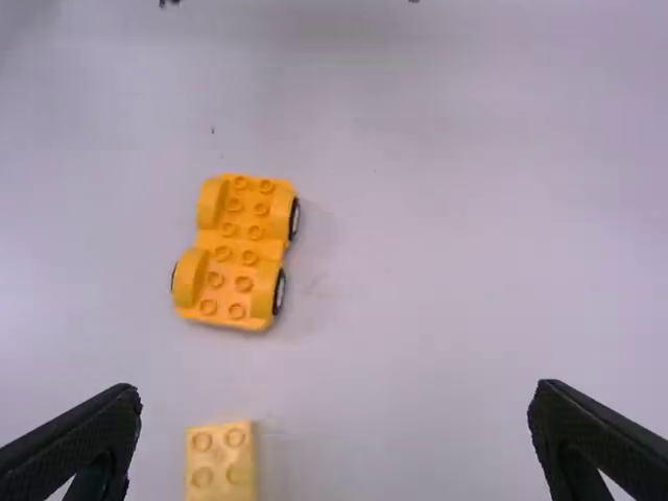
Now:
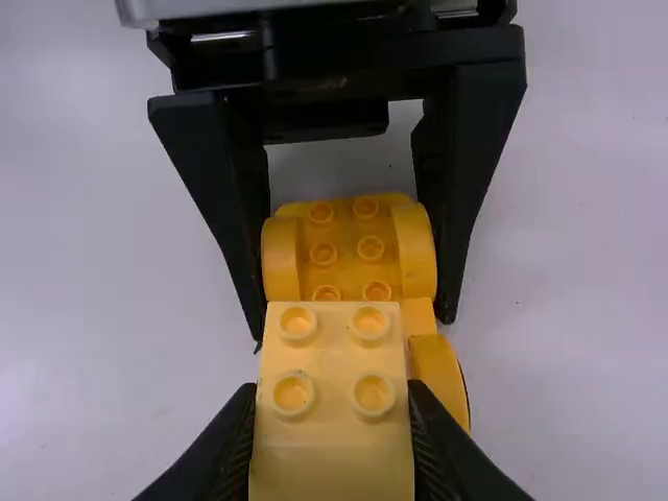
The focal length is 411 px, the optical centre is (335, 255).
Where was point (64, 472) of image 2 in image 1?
[120, 314]
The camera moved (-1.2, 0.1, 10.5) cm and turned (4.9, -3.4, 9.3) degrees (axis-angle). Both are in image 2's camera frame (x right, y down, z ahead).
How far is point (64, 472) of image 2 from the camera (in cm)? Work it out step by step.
Match in image 1: (120, 314)
Lens distortion: small
Corrected for the turn = (120, 314) rotated by (-4.9, 3.4, -9.3) degrees = (161, 380)
Shift in x = 161 - 64 = 97 px
Pixels from centre = 161 - 335 = -174 px
Depth = (focal length * move right - pixels from centre * move ahead) / shift = (411 * (-1.2) - (-174) * 10.5) / 97 = (-493.2 - (-1827)) / 97 = 1333.8 / 97 = 13.8 cm
